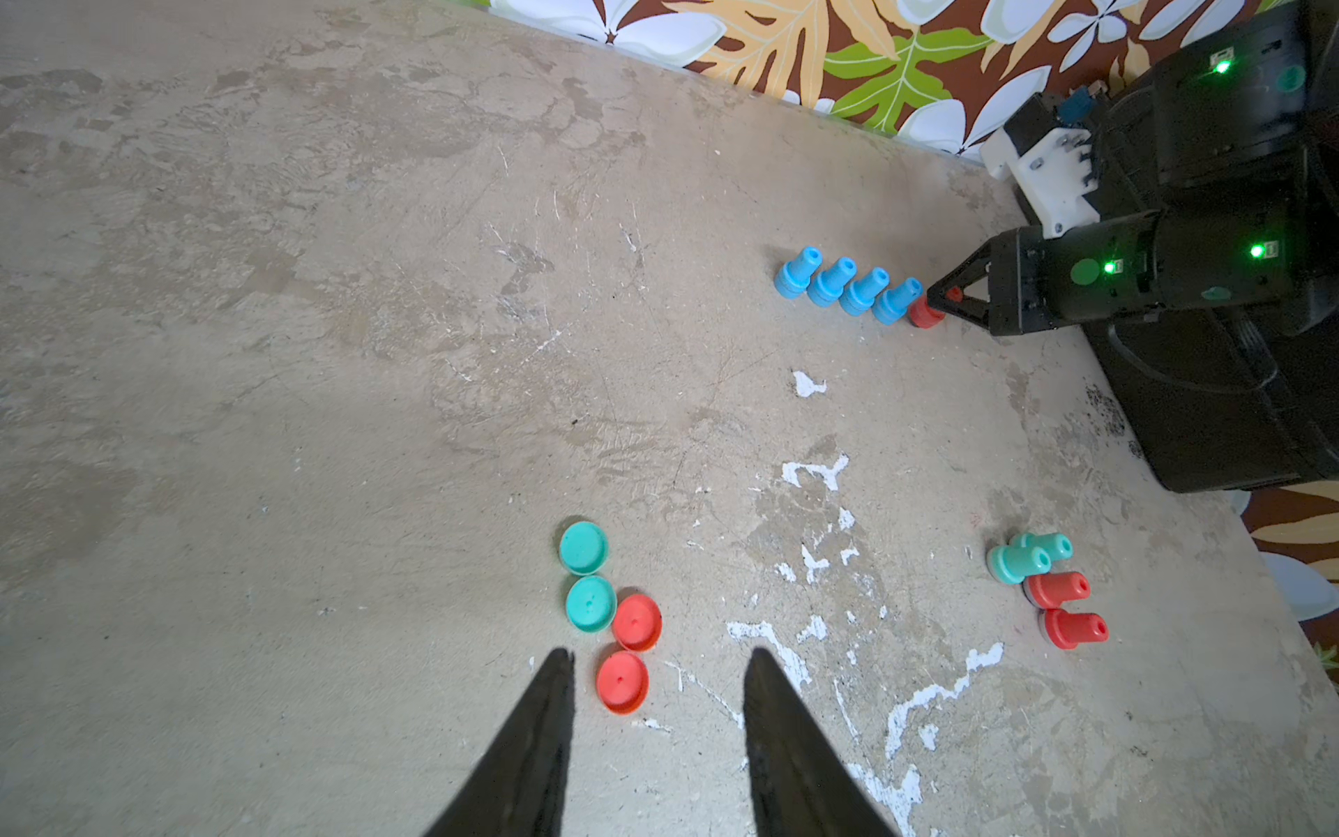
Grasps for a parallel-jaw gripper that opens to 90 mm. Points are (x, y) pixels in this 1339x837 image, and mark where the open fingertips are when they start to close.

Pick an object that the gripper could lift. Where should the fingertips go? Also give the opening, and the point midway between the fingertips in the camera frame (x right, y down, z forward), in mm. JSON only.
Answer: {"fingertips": [[782, 254], [804, 310]], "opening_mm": 53, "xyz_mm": [108, -101, 391]}

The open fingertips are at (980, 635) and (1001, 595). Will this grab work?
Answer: No

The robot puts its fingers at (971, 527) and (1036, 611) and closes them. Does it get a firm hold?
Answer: No

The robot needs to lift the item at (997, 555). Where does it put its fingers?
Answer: [[987, 519], [1020, 613]]

